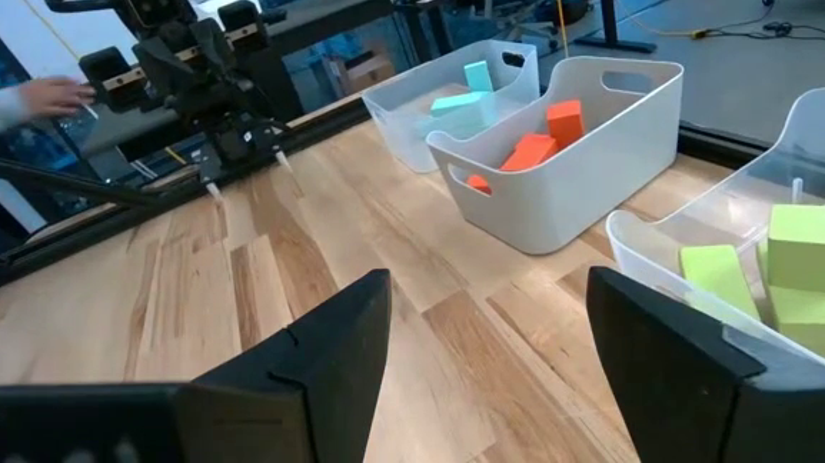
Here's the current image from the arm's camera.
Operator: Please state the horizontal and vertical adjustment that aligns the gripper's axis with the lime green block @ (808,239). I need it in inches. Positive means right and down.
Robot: (6.2, 1.4)
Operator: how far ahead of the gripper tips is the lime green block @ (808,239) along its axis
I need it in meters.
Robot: 0.101
